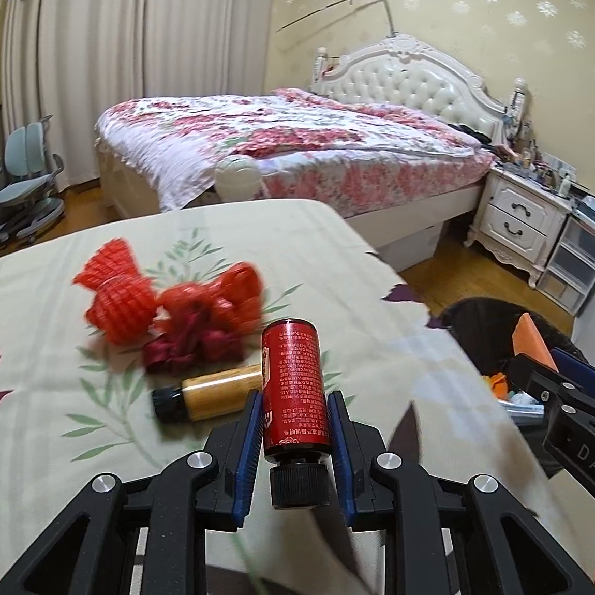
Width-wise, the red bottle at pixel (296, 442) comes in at 0.021 meters.
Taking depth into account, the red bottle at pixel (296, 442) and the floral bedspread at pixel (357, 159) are 0.862 meters apart.
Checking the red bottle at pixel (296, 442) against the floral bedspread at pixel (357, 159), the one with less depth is the red bottle.
